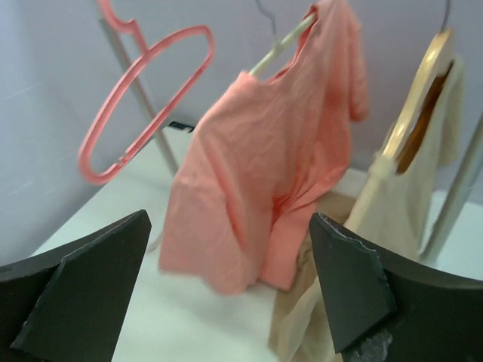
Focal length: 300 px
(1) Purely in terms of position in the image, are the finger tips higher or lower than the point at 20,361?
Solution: higher
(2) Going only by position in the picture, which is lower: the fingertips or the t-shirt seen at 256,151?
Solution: the fingertips
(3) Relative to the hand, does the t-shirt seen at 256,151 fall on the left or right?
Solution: right
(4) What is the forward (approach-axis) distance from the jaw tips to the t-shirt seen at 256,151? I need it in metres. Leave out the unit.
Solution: 0.233
